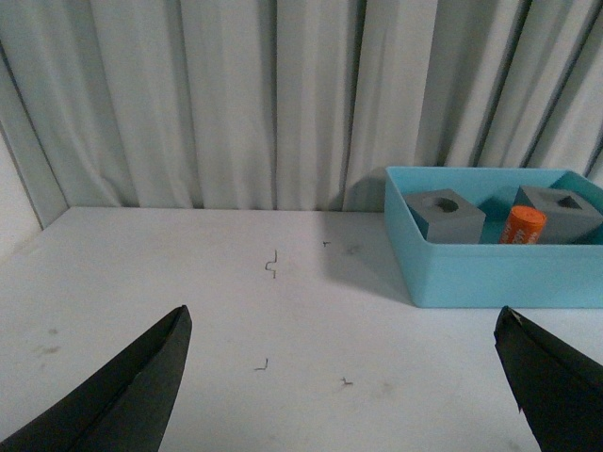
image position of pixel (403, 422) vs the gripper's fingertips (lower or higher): lower
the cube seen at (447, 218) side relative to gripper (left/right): right
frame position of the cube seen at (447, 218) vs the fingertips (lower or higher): higher
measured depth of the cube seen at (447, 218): 0.498 m
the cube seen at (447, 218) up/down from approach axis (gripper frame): down 0.165 m
